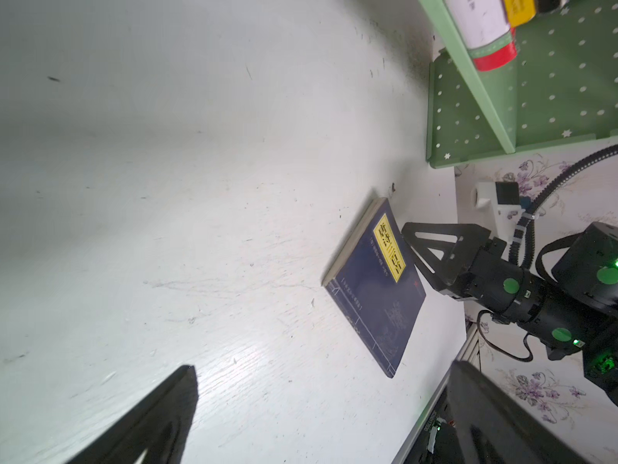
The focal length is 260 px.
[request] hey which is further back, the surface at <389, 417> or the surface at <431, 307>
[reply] The surface at <431, 307>.
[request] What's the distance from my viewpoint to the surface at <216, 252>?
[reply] 19.1 centimetres.
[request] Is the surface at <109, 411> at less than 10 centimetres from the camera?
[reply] No.
